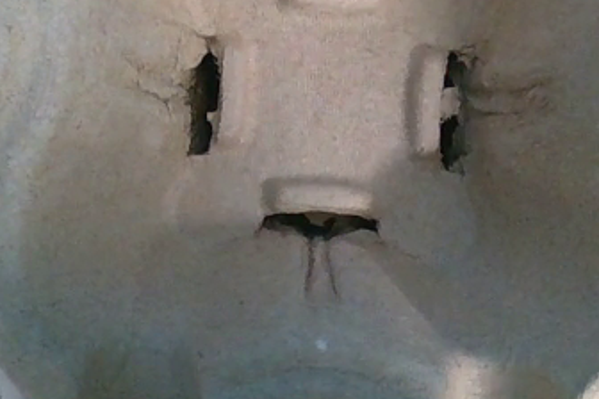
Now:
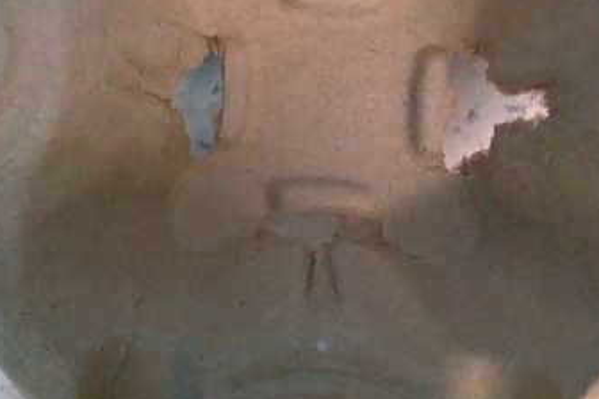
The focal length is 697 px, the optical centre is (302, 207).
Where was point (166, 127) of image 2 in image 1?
moved
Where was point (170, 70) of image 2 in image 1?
moved
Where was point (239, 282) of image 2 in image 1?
moved
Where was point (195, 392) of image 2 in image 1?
moved
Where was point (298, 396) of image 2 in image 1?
moved
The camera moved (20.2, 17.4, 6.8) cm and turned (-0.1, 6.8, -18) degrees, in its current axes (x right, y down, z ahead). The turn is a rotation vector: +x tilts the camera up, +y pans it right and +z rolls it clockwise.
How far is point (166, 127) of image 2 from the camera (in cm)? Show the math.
Same point in image 1: it moved, so can't triangulate
Estimated depth ≈ 11.5 cm
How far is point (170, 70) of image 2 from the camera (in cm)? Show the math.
Same point in image 1: it moved, so can't triangulate
Estimated depth ≈ 11.7 cm
